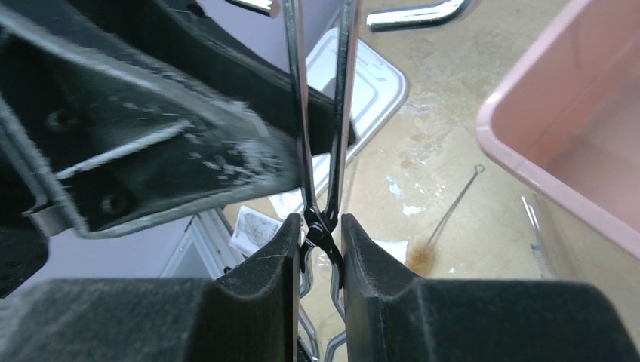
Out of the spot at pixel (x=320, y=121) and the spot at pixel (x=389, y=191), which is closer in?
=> It's the spot at pixel (x=320, y=121).
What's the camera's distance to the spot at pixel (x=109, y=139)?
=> Roughly 10.3 cm from the viewpoint.
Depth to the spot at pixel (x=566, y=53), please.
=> Somewhere near 23.2 cm.
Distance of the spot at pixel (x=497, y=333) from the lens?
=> It's roughly 3.1 cm from the lens.
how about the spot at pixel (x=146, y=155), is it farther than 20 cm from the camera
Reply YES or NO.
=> NO.
